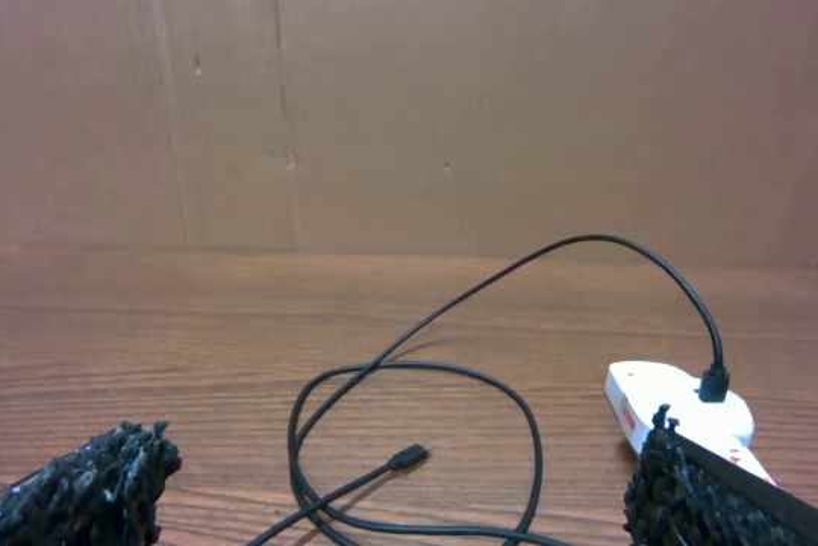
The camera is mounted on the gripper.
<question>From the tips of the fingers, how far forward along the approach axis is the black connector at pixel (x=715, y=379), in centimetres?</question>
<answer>Around 16.5 centimetres to go.</answer>
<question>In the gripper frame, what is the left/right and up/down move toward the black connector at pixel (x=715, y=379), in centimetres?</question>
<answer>You'd move 18.4 centimetres to the right and 10.7 centimetres down.</answer>
